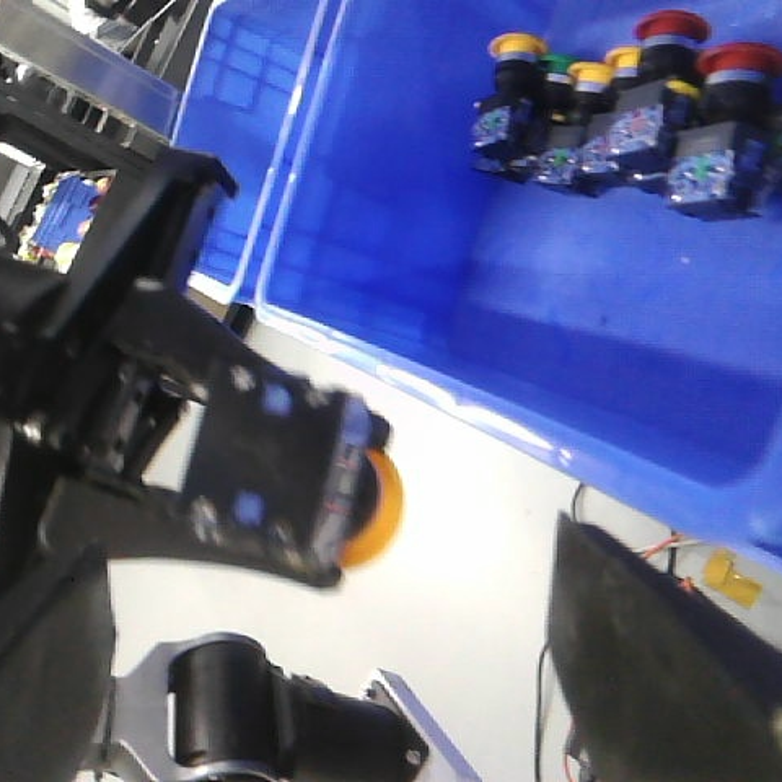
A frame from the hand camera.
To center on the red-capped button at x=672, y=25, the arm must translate right.
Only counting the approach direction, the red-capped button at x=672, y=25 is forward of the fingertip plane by 0.36 metres.
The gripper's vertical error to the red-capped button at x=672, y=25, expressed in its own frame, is 0.09 metres up.
